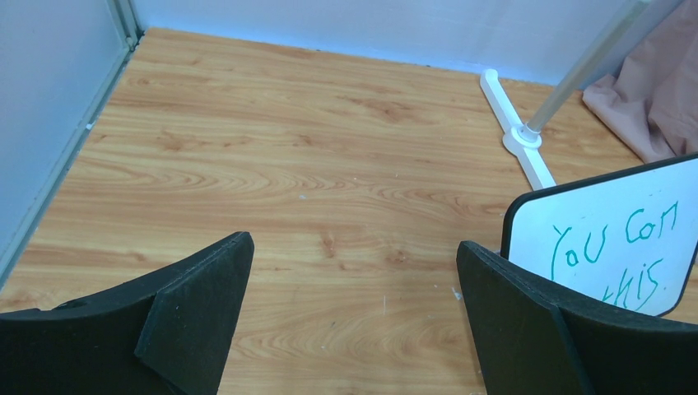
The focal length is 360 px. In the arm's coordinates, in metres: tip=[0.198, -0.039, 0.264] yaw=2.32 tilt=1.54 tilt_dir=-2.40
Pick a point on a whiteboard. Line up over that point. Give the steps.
Whiteboard: at (599, 234)
Spot straight below the gripper: (308, 378)
Error right in the picture ≈ 0.249 m
Error up in the picture ≈ 0.105 m
Picture right, in the arm's axes = (cos(yaw), sin(yaw)) = (cos(2.32), sin(2.32)) = (-0.681, 0.732)
Picture up, in the arm's axes = (-sin(yaw), cos(yaw)) = (-0.732, -0.681)
Move = error right × picture right + error up × picture up = 0.249 × (-0.681, 0.732) + 0.105 × (-0.732, -0.681) = (-0.246, 0.111) m
Goal = tip + move = (0.198, -0.039) + (-0.246, 0.111) = (-0.048, 0.072) m
Distance to move = √((-0.246)² + 0.111²) = 0.270 m
Lined up to begin with (within 0.02 m)? 0.270 ≥ 0.02, so no
